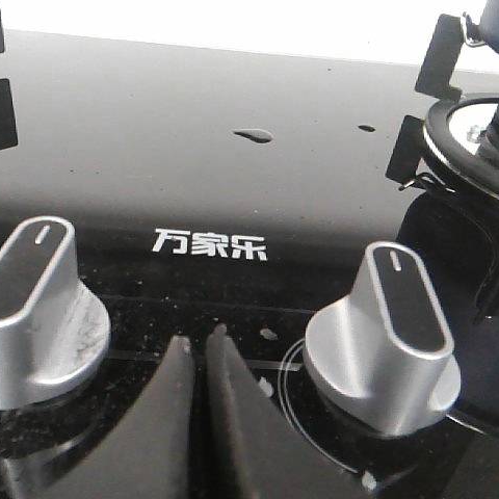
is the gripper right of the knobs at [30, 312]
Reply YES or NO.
YES
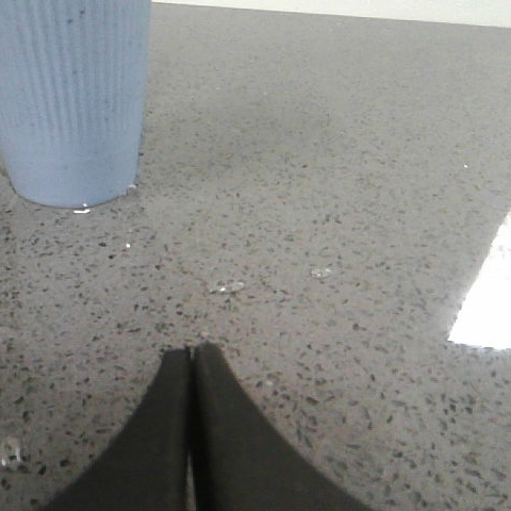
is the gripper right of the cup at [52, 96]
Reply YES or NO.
YES
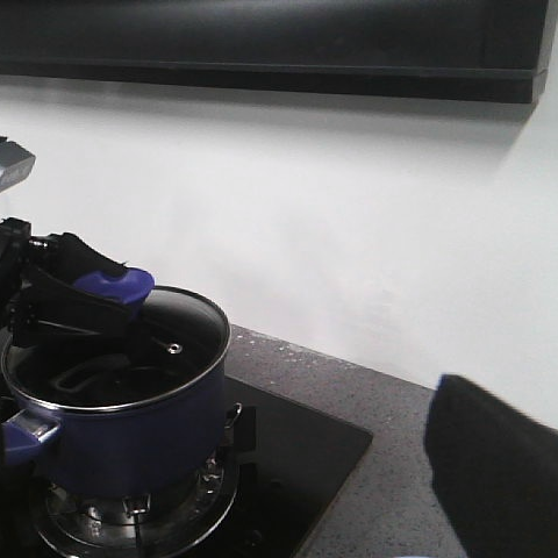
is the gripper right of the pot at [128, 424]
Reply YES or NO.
YES
